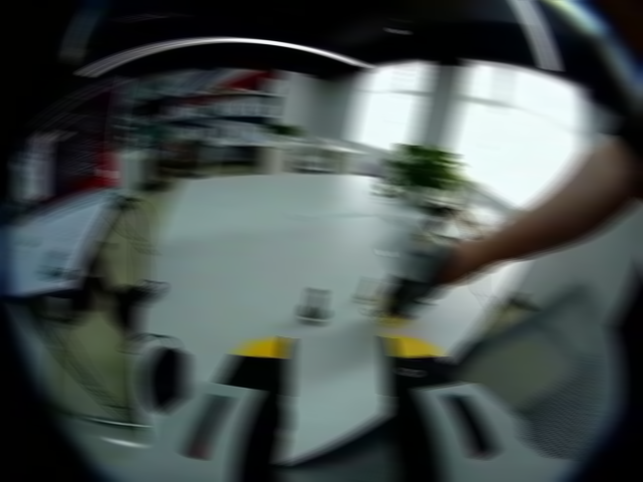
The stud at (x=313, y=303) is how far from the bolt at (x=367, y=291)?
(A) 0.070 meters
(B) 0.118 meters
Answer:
(B)
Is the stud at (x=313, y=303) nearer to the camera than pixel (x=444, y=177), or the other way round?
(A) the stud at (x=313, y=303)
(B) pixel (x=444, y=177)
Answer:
(A)
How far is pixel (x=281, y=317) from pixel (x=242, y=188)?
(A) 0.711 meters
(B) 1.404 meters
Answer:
(A)
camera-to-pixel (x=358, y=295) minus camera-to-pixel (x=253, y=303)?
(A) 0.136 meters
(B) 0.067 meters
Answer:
(B)
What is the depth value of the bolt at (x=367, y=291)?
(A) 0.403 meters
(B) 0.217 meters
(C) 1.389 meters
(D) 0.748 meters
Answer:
(A)
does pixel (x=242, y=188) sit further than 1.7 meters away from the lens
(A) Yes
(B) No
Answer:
(B)
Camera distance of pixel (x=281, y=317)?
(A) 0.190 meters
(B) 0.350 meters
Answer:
(B)
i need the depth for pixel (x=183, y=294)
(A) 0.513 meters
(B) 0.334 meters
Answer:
(B)
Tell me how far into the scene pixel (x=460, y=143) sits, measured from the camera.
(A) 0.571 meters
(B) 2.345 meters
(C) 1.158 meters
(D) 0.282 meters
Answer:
(B)
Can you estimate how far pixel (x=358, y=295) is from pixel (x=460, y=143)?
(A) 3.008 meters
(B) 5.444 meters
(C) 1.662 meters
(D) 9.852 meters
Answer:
(A)
